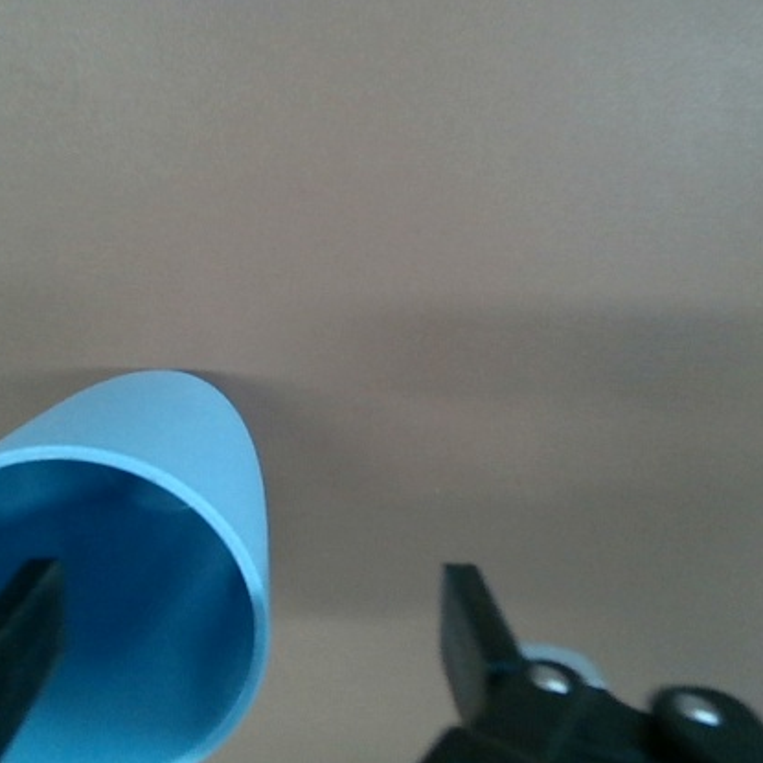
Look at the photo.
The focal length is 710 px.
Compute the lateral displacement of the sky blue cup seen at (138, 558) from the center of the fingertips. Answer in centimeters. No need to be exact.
Looks like 4 cm to the left.
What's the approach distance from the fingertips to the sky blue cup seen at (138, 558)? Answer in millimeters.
Looks like 57 mm.
